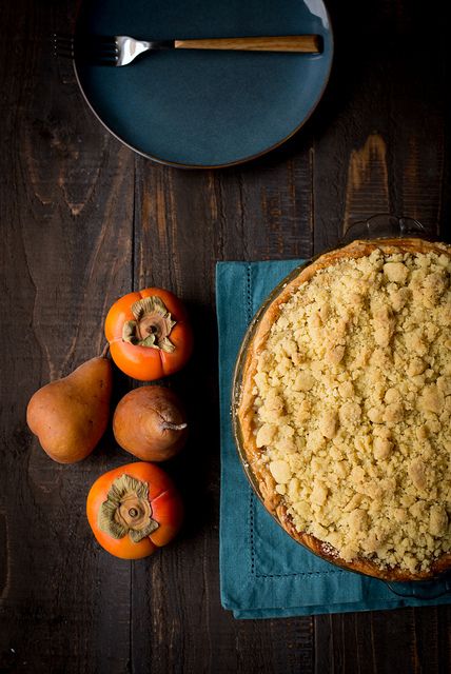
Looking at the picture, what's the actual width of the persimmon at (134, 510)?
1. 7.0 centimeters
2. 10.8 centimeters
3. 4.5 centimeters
1
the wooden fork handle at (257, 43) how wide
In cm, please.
1.0 centimeters
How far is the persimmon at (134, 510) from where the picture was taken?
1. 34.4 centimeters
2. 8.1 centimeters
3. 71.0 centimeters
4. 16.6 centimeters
3
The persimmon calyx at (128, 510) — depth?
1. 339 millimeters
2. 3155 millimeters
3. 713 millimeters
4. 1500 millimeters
3
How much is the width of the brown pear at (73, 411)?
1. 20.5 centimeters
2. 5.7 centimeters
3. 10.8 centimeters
2
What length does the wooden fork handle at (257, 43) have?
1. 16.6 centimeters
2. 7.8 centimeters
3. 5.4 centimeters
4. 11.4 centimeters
4
